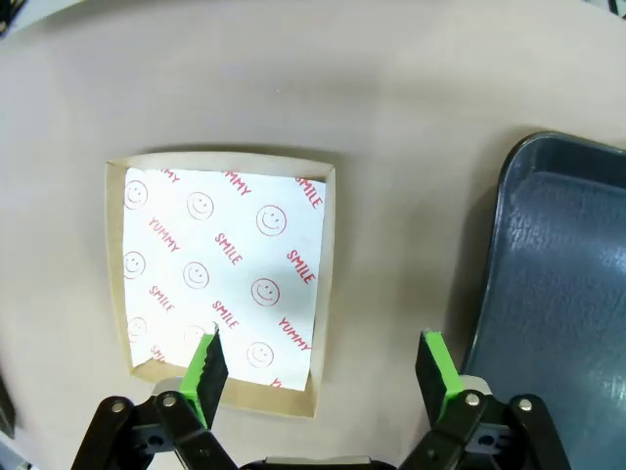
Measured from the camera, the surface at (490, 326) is 7.4 in away.
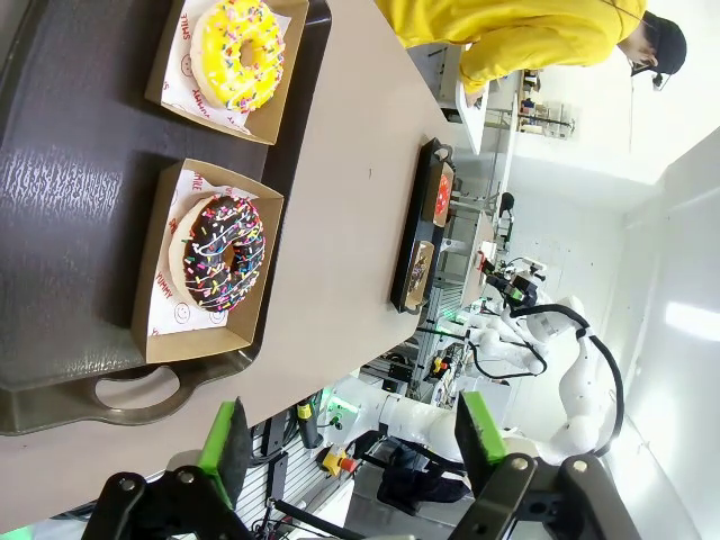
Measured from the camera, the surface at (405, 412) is 40.6 in away.
